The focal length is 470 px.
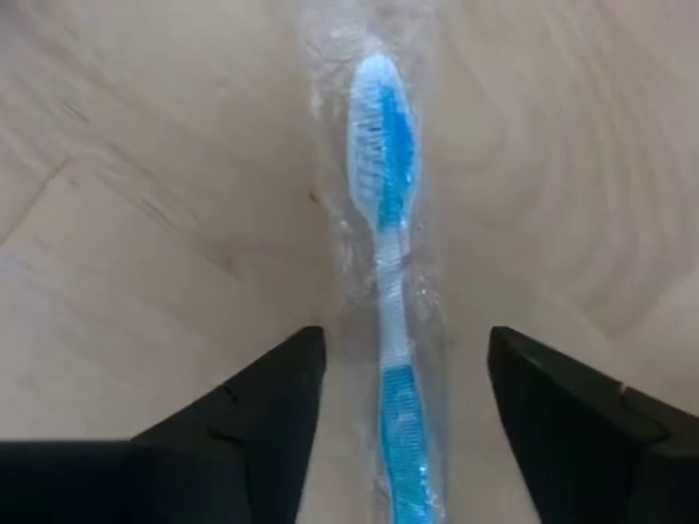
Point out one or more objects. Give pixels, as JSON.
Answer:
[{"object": "wrapped blue toothbrush", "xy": [392, 262]}]

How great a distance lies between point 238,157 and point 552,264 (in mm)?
72

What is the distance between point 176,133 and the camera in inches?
3.42

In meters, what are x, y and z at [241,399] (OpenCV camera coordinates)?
(-0.016, 0.020, 0.070)

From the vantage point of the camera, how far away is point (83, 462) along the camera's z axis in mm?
35

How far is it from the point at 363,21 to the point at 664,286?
0.094m

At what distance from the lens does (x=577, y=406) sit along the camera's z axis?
6.9cm

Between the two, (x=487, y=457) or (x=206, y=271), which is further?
(x=487, y=457)

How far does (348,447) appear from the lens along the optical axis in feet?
0.352

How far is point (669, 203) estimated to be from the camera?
10.7 cm

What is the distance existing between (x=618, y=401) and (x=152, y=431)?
2.58 inches

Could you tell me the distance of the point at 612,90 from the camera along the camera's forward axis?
0.098m

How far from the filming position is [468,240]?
0.102 meters

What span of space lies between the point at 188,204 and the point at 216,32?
31mm

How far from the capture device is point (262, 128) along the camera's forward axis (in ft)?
0.283

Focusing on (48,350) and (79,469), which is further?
(48,350)

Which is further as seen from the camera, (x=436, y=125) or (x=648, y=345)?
(x=648, y=345)

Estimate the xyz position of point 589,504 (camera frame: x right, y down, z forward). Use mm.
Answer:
(35, 35, 67)
